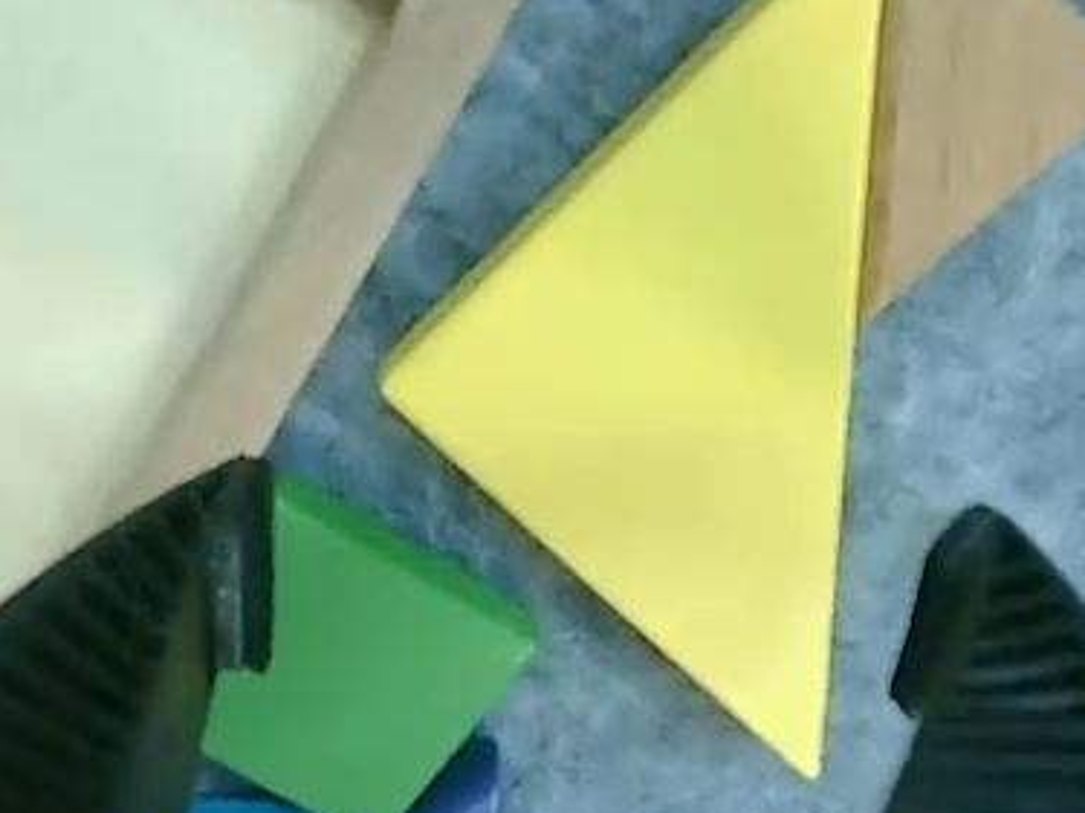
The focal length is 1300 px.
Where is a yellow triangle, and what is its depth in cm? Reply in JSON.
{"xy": [632, 374], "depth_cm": 13.4}
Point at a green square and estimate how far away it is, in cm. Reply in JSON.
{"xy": [400, 649], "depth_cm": 14.5}
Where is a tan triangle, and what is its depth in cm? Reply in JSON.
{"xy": [999, 76], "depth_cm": 12.4}
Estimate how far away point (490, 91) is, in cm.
13.4
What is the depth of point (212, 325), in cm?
13.7
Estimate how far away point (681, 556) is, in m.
0.14
